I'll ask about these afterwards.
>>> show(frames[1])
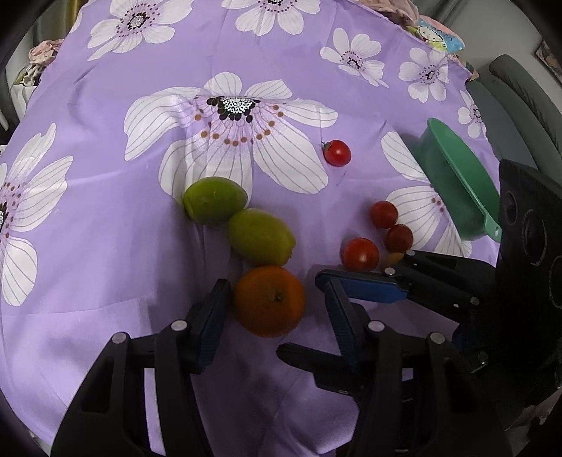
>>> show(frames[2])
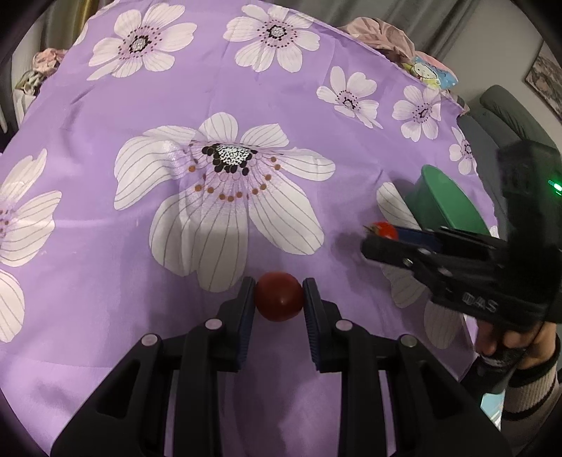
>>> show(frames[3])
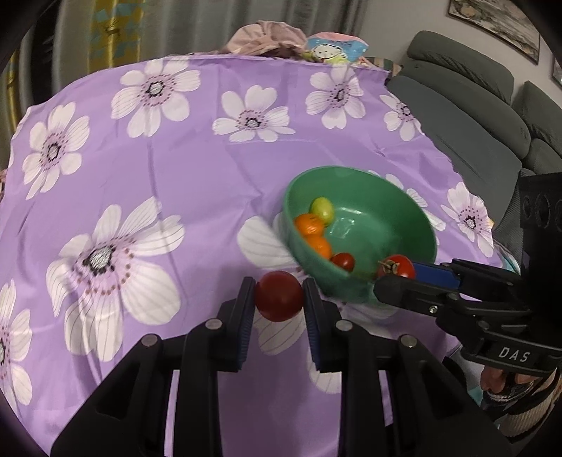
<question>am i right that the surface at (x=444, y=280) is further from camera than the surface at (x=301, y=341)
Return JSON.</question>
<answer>{"result": false}</answer>
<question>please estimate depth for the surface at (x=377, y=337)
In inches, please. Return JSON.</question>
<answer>{"result_in": 2.9}</answer>
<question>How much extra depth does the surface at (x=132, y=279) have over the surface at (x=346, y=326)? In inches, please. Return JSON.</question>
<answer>{"result_in": 5.2}</answer>
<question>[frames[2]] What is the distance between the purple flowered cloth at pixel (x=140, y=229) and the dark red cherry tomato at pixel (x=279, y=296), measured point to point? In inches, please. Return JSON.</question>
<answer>{"result_in": 4.0}</answer>
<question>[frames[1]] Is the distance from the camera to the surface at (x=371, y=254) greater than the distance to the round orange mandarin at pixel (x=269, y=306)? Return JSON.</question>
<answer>{"result": true}</answer>
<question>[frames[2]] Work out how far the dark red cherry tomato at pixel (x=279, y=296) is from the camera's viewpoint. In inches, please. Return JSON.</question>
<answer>{"result_in": 4.1}</answer>
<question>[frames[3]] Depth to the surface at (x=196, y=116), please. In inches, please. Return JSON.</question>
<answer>{"result_in": 18.8}</answer>
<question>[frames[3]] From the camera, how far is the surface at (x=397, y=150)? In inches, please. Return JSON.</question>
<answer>{"result_in": 24.3}</answer>
